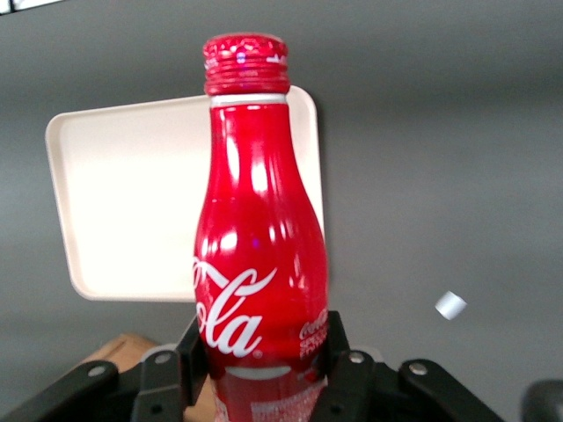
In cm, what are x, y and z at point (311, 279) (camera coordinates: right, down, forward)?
(0.9, 2.3, 11.7)

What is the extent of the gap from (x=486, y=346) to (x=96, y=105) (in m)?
0.584

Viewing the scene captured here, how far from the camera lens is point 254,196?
10.9 centimetres

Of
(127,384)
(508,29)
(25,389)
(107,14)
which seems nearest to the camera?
(127,384)

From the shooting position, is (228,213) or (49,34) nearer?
(228,213)

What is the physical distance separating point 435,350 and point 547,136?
0.895 feet

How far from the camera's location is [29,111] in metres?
0.480

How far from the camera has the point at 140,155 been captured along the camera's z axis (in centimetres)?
44.8

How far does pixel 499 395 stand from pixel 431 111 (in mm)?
345

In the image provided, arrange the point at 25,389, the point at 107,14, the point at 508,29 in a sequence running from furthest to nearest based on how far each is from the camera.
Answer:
the point at 25,389 > the point at 107,14 > the point at 508,29

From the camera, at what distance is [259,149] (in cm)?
10.9

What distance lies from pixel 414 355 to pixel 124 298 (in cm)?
40.3

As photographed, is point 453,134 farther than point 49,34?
No

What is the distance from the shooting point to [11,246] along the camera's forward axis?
522mm

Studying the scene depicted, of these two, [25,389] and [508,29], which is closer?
[508,29]

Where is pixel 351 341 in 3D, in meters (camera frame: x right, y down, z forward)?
(0.083, 0.164, 0.427)

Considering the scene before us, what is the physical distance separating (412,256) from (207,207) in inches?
13.32

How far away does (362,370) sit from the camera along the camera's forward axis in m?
0.099

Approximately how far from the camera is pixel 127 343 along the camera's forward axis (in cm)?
48.9

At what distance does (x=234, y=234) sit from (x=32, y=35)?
0.544 metres

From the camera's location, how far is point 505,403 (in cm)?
40.1

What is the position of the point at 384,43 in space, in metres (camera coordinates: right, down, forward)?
(0.111, -0.188, 0.376)

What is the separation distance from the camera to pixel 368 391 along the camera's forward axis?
8.8 cm
